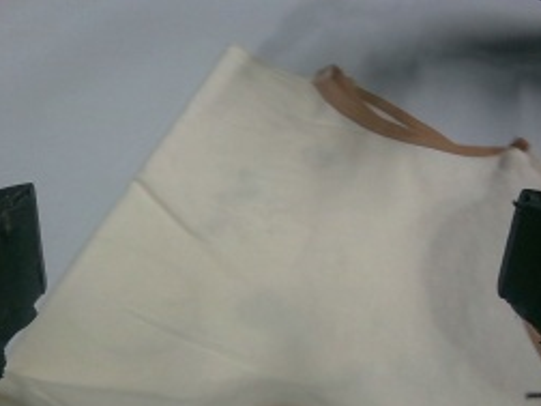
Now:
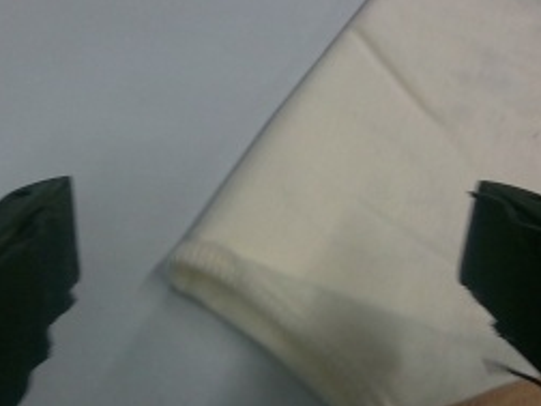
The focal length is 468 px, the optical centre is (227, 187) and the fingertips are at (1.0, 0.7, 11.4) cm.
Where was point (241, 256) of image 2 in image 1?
[21, 376]
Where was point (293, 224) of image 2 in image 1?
[73, 342]
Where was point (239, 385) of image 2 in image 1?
out of view
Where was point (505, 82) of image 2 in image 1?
[254, 192]
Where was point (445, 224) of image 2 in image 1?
[195, 316]
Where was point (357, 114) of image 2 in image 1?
[132, 247]
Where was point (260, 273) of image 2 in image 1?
[35, 386]
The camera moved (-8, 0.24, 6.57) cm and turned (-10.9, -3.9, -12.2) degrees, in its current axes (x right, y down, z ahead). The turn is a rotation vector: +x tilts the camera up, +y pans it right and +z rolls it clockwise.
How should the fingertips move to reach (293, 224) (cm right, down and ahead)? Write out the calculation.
In image 1: (73, 342)
Lens distortion: small
Corrected for the turn = (73, 342) rotated by (10.9, 3.9, 12.2) degrees = (94, 216)
Parallax in x = 94 - 293 = -199 px
Pixels from centre = 94 - 227 = -133 px
Depth = (focal length × move right - pixels from centre × move ahead) / parallax = (468 × (-8) - (-133) × 6.57) / (-199) = (-3744 - (-873.81)) / (-199) = -2870.19 / (-199) = 14.4 cm
Right of the camera = (x - centre x) × depth / focal length = (293 - 227) × 14.4 / 468 = 2.0 cm
Down from the camera = (y - centre y) × depth / focal length = (224 - 187) × 14.4 / 468 = 1.1 cm
From the fingertips = (right, down, depth) - fingertips = (2.0, 1.1, 14.4) - (1.0, 0.7, 11.4) = (1.0, 0.4, 3.0) cm
Between the fingers? no
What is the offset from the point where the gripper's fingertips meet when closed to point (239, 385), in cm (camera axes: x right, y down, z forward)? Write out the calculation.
In image 1: out of view, so can't triangulate
Depth by eye ≈ 12.0 cm
Right of the camera = (x - centre x) × depth / focal length = (239 - 227) × 12.0 / 468 = 0.3 cm
Down from the camera = (y - centre y) × depth / focal length = (385 - 187) × 12.0 / 468 = 5.1 cm
From the fingertips = (right, down, depth) - fingertips = (0.3, 5.1, 12.0) - (1.0, 0.7, 11.4) = (-0.7, 4.4, 0.6) cm
Between the fingers? no
